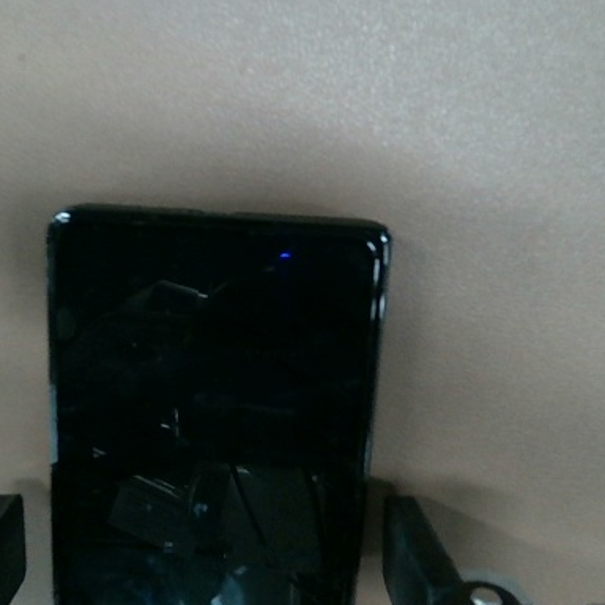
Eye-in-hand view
The tool-frame vertical offset from the gripper line to the glossy square black flip phone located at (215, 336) comes out to 5.3cm up.
In the left-right direction, the glossy square black flip phone is displaced from the claw by 0.5cm to the right.
